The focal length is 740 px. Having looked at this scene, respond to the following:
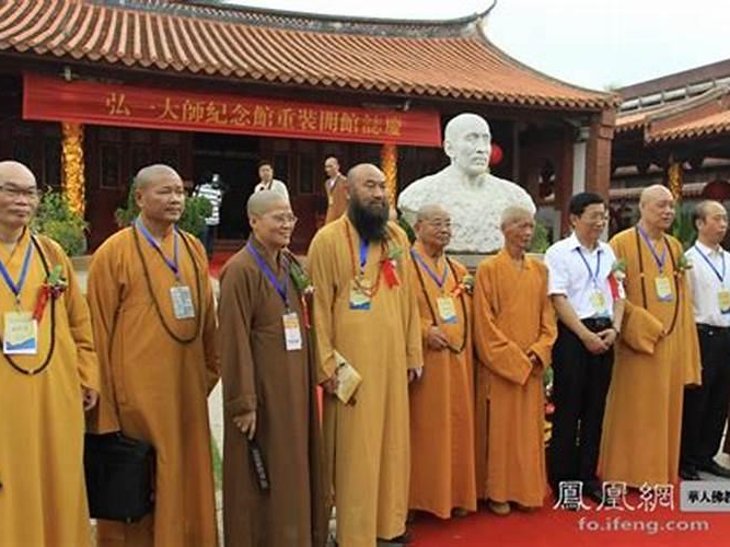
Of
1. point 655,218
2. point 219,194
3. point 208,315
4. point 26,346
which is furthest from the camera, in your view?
point 219,194

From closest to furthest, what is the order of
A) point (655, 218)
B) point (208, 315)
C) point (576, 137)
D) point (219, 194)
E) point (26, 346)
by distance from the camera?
1. point (26, 346)
2. point (208, 315)
3. point (655, 218)
4. point (219, 194)
5. point (576, 137)

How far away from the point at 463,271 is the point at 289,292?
40.2 inches

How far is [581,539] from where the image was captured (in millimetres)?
3196

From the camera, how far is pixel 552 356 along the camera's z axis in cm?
353

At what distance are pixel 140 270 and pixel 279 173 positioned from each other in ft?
28.9

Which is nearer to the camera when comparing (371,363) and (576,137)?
(371,363)

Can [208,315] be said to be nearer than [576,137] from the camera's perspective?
Yes

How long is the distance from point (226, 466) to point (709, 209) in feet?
9.14

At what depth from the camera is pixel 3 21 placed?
28.9ft

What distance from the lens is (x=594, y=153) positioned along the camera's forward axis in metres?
10.8

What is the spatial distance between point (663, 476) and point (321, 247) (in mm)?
2089

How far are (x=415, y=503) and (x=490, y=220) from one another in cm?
198

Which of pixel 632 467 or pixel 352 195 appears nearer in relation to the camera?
pixel 352 195

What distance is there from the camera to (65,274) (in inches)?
97.3

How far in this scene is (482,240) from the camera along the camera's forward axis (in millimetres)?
4639

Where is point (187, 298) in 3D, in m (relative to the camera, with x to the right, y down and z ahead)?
(-0.65, 0.09, 2.73)

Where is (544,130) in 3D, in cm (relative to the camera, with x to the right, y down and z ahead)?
(285, -227, 1168)

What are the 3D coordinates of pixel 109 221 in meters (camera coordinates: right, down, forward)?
(-3.53, -0.72, 10.29)

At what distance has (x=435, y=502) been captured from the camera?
326cm

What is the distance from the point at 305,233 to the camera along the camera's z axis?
11496 mm

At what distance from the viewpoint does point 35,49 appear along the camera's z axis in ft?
25.2

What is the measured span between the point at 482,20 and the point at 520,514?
1174cm
